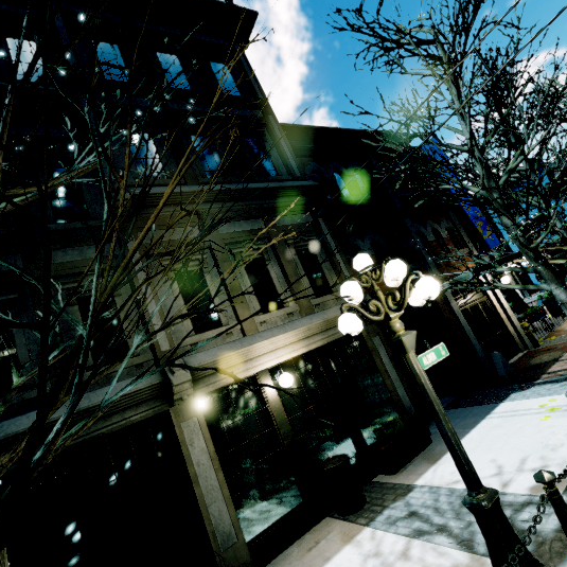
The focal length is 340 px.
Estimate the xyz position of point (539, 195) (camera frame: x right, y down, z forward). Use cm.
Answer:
(796, -274, 1033)

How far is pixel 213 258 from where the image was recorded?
769 cm

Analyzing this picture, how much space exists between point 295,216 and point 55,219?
5468 millimetres

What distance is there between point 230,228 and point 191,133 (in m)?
3.00

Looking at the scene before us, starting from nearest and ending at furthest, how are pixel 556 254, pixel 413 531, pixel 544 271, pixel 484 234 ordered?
1. pixel 413 531
2. pixel 544 271
3. pixel 484 234
4. pixel 556 254

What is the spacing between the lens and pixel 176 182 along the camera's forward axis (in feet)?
8.08

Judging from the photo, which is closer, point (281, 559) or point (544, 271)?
point (281, 559)

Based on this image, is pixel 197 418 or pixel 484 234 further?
pixel 484 234

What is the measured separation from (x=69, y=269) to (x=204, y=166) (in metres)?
4.08

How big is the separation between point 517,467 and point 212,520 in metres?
4.95

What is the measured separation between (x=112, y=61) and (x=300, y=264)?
7101 mm

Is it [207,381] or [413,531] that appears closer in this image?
[413,531]

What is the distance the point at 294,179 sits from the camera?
32.3 ft

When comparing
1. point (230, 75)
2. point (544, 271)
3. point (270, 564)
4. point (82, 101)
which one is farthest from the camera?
point (230, 75)

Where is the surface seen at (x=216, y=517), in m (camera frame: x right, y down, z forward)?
(-1.10, 3.85, 5.64)

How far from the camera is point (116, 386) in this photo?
5.85m

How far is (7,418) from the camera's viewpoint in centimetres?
533

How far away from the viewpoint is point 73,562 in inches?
197

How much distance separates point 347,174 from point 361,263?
28.4ft

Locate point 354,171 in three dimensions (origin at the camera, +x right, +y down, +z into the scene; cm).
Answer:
(260, -412, 1228)

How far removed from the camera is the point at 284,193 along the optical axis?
918 centimetres

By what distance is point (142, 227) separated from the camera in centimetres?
709

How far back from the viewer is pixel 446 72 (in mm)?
6890
